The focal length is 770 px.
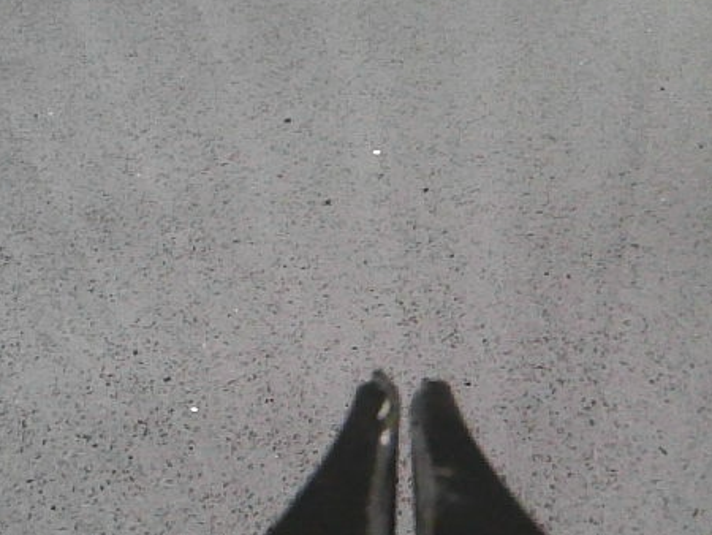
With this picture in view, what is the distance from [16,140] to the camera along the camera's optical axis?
0.55m

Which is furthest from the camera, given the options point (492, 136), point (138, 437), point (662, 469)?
point (492, 136)

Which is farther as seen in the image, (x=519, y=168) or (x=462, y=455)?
(x=519, y=168)

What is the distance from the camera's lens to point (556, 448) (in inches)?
13.55

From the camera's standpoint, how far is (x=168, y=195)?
49.3 centimetres

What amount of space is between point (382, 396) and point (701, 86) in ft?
1.55

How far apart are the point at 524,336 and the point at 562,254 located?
0.199 ft

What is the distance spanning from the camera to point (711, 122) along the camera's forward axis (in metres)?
0.47

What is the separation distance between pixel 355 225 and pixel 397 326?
0.08 m

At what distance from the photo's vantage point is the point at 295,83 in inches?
22.08

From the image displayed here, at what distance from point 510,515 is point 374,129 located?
45.0 cm

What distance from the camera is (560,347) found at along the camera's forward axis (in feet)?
1.24

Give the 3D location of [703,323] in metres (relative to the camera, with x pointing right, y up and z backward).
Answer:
(0.171, -0.028, -0.376)

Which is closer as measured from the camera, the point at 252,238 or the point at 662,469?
the point at 662,469

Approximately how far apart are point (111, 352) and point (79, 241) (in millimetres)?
93

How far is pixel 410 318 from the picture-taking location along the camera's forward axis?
0.40m

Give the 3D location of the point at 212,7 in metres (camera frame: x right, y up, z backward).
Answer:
(-0.120, 0.218, -0.649)

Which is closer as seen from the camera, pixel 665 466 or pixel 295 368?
pixel 665 466

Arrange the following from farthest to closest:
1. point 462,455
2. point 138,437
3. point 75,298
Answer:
point 75,298 > point 138,437 > point 462,455

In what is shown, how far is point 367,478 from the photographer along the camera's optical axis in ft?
0.28

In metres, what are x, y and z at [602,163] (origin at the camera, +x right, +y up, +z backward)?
(0.150, 0.063, -0.462)

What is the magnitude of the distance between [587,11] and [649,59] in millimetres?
76

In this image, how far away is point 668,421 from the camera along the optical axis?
0.34m
